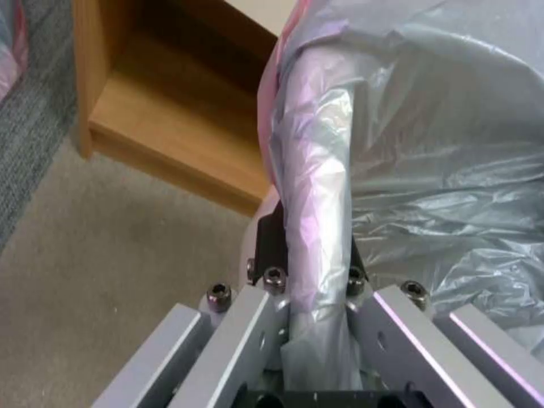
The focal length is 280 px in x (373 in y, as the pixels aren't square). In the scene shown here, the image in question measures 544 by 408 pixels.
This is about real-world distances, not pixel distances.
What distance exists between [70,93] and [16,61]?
70 mm

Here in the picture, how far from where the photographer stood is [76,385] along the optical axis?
0.318 metres

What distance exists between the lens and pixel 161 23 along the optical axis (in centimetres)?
52.9

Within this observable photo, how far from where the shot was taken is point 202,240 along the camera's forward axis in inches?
18.30

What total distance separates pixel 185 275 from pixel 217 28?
0.403 m

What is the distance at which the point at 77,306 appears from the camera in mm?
347

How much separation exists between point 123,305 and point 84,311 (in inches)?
1.74

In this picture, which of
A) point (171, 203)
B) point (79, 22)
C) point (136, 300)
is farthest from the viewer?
point (171, 203)

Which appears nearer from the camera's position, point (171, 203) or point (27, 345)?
point (27, 345)

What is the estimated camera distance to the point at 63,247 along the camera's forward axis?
14.34 inches

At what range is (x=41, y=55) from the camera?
45.4cm

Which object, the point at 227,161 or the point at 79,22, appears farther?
the point at 227,161

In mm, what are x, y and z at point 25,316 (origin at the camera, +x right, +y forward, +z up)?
(-283, 318, -99)

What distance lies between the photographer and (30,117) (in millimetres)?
408

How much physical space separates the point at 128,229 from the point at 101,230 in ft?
0.117

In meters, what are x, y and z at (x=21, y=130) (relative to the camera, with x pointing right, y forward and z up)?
(-0.356, 0.395, 0.077)

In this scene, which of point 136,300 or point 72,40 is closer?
point 136,300

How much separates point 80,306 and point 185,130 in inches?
9.40

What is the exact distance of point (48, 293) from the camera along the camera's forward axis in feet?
1.105

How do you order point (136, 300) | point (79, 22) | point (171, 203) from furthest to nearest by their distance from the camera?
1. point (171, 203)
2. point (136, 300)
3. point (79, 22)

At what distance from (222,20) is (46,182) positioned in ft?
1.302

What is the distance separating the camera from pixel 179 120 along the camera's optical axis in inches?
17.99

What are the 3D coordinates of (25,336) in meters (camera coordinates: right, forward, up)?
(-0.277, 0.312, -0.114)
